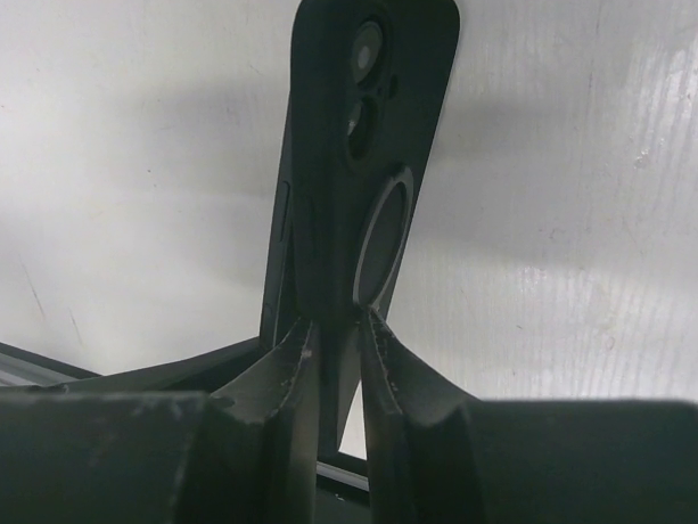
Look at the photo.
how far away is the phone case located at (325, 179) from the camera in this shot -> 114 mm
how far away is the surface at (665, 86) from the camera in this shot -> 128 mm
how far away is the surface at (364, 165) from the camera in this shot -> 126 mm
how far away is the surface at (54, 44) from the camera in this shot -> 226 mm
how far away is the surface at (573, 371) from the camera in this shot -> 176 mm
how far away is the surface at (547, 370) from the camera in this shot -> 180 mm
